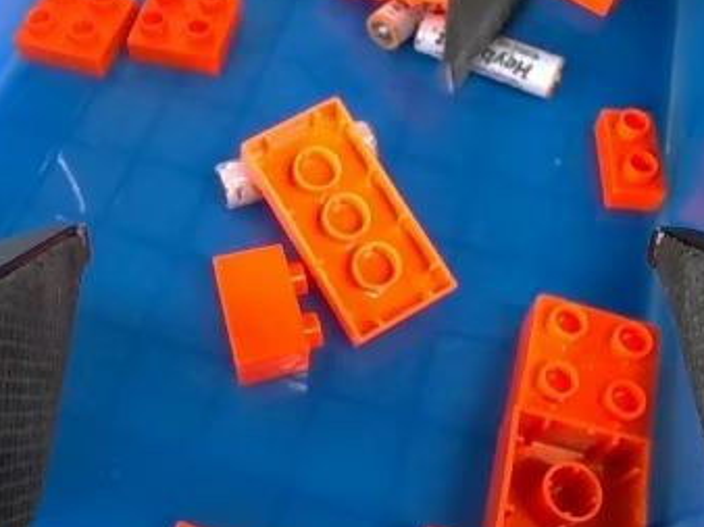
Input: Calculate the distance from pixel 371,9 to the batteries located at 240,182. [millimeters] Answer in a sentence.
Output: A string stretched from pixel 371,9 to the batteries located at 240,182 would measure 87mm.
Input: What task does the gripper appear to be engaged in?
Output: The gripper appears to be picking items out of a blue container that holds building blocks and batteries.
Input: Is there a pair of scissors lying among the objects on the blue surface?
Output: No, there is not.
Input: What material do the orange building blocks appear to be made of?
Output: Hard, glossy plastic
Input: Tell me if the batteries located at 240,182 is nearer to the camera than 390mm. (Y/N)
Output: Y.
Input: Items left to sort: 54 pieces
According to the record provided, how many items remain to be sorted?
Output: 54 pieces
